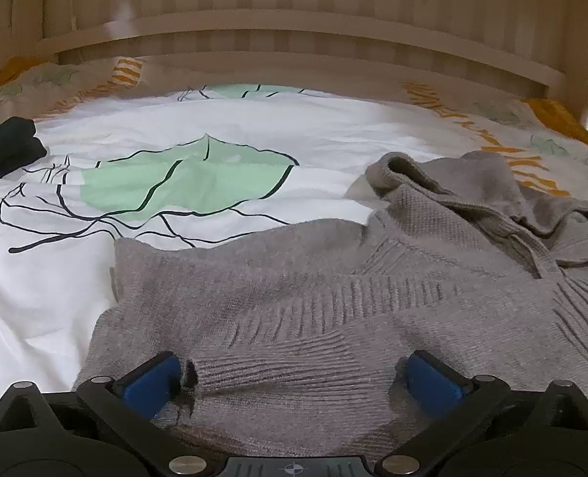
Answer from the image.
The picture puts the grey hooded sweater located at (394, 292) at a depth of 0.164 m.
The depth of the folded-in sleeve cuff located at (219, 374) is 0.116 m.
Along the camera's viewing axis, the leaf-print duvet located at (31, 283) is 0.163 m out.
